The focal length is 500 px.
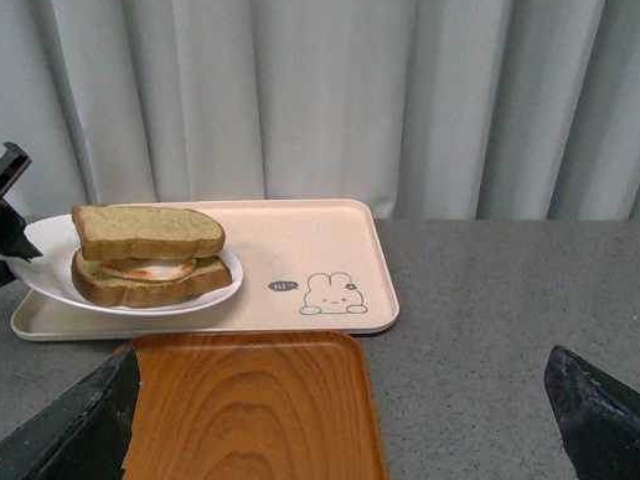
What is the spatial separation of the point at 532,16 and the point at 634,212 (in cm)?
31.3

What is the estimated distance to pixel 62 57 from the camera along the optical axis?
0.56 metres

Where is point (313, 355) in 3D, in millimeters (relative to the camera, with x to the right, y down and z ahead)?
(-6, 103, 440)

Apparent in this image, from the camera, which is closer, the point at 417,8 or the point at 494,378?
the point at 494,378

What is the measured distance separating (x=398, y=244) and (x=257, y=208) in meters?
0.20

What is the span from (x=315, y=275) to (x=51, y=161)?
1.237 ft

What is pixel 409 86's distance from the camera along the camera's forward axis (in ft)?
1.99

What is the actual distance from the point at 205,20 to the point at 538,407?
1.628 feet

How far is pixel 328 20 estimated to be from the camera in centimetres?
55.0

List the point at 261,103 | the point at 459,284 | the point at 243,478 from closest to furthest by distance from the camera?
the point at 243,478 < the point at 459,284 < the point at 261,103

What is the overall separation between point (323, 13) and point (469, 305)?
1.156 feet

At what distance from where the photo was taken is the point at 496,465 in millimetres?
354

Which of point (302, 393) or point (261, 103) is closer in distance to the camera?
point (302, 393)

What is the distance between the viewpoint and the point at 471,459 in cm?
35.7

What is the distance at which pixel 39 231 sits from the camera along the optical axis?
1.603 feet

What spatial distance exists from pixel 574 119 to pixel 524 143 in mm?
73

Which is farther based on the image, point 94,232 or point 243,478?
point 94,232

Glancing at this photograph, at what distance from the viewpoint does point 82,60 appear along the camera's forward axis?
1.788 ft

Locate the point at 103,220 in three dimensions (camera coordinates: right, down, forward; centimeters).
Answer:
(-20.3, -1.9, 45.1)

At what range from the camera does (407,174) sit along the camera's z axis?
666 millimetres

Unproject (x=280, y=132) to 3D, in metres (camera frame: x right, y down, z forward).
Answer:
(-0.050, -0.136, 0.624)

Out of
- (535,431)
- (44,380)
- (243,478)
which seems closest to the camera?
(243,478)

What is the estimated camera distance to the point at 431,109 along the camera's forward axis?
61.5 cm
